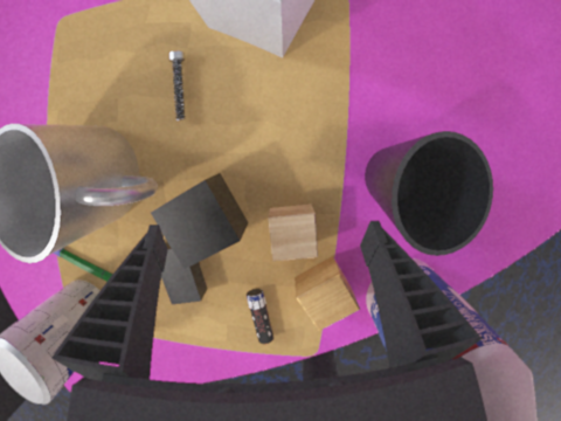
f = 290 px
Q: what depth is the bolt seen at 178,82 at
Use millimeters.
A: 194 mm.
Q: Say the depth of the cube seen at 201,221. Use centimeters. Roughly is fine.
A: 18 cm.
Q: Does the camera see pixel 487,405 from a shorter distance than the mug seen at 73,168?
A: Yes.
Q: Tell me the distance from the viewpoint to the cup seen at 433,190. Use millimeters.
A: 190 mm.
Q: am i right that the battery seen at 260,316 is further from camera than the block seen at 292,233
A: Yes.
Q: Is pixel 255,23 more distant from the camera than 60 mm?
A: Yes.
